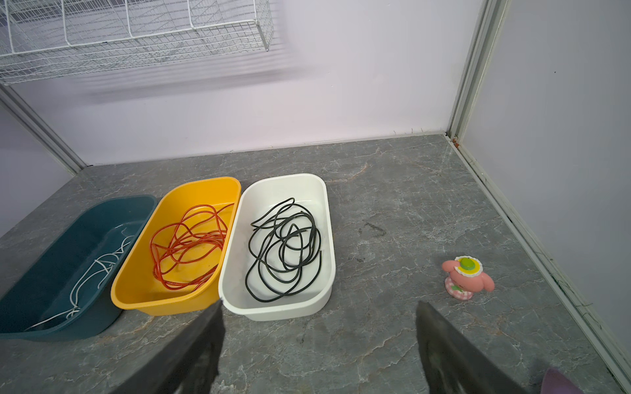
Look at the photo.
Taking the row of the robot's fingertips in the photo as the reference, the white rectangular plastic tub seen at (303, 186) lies above it.
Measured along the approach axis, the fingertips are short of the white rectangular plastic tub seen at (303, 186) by 34.9 centimetres.
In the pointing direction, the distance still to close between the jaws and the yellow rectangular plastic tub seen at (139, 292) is 18.7 centimetres.
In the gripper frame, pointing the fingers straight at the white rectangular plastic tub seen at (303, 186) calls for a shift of 2.7 centimetres left and 11.3 centimetres down.
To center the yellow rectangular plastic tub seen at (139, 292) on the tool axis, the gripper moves 28.5 centimetres left and 20.9 centimetres down.
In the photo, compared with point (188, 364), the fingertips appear higher.
